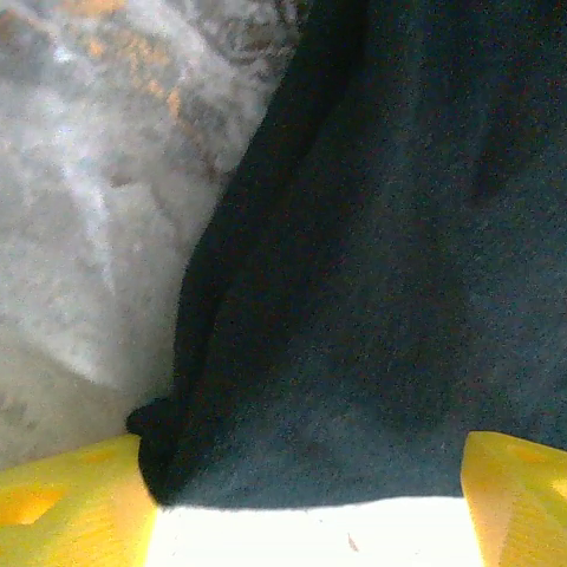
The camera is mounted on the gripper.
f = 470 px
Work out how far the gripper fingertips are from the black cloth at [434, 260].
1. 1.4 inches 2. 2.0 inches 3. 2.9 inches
2
